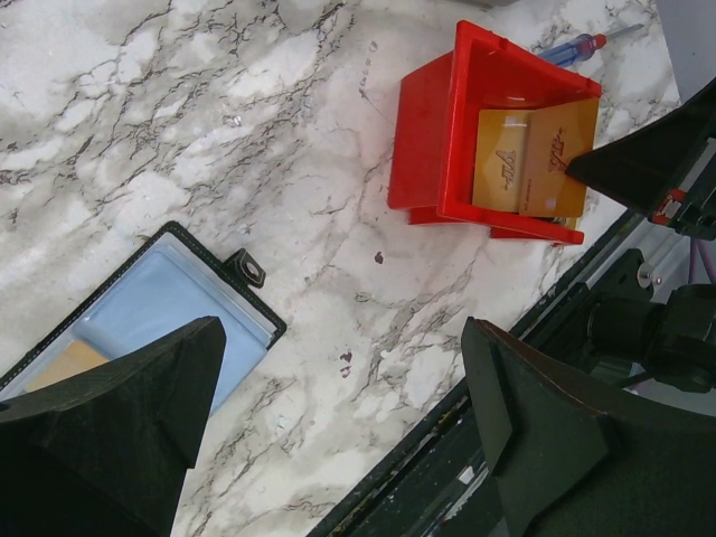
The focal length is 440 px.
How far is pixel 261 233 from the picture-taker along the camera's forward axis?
11.57 inches

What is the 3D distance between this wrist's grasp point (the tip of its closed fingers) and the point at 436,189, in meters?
0.16

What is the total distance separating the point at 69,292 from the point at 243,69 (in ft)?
0.56

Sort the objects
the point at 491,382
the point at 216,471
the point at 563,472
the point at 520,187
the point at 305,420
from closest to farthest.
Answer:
1. the point at 563,472
2. the point at 491,382
3. the point at 216,471
4. the point at 305,420
5. the point at 520,187

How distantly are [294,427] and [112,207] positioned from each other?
0.622 ft

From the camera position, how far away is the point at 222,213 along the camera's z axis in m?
0.28

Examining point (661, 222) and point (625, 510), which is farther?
point (661, 222)

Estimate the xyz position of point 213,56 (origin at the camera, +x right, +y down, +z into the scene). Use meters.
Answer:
(-0.092, -0.135, 0.270)

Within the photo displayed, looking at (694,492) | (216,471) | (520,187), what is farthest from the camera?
(520,187)

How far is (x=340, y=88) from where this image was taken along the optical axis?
31.2 centimetres

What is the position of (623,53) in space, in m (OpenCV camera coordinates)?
(0.281, -0.237, 0.465)

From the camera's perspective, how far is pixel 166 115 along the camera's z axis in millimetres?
260

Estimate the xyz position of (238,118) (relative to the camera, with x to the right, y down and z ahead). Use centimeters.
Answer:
(-7.9, -10.0, 28.0)

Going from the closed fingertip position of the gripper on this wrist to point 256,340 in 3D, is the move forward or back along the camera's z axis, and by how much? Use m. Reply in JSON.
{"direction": "forward", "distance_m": 0.138}

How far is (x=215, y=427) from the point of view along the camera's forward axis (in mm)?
289

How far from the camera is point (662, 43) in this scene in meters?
0.50

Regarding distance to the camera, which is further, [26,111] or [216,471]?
[216,471]

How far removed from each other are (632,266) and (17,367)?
56.0cm

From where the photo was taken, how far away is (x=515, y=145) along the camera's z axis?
365 mm

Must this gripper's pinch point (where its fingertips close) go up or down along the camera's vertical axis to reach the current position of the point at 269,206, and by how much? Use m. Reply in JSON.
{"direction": "up", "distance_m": 0.064}

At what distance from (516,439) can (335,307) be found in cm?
22.8

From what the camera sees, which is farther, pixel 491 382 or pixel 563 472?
pixel 491 382

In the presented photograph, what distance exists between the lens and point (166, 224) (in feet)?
0.86

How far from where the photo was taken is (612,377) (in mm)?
491

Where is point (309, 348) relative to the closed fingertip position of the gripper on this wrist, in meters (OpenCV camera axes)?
(-0.031, 0.035, 0.168)

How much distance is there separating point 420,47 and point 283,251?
0.635 ft

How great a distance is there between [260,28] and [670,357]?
0.41 meters
